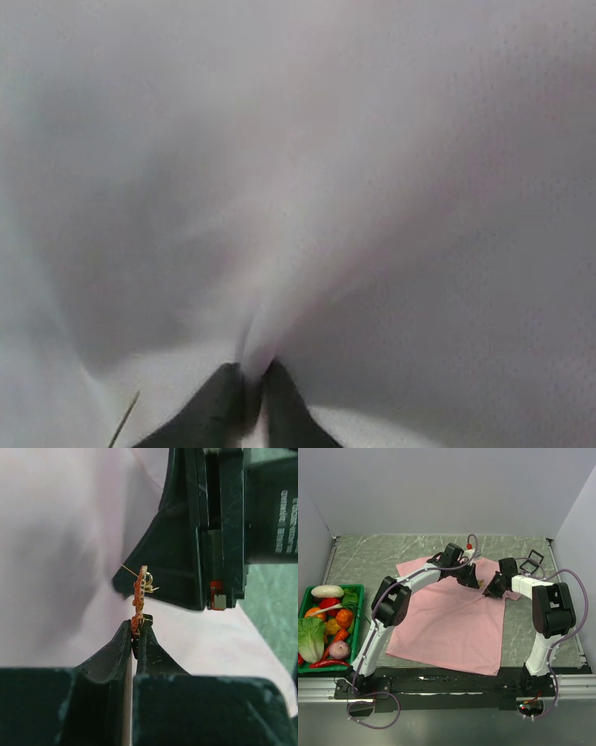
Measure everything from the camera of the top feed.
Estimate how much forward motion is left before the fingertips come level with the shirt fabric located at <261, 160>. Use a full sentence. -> To be level with the shirt fabric located at <261, 160>, the gripper must still advance 17 mm.
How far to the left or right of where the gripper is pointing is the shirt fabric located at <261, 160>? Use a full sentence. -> The sideways correction needed to align the end effector with the shirt fabric located at <261, 160> is 3 mm to the right.
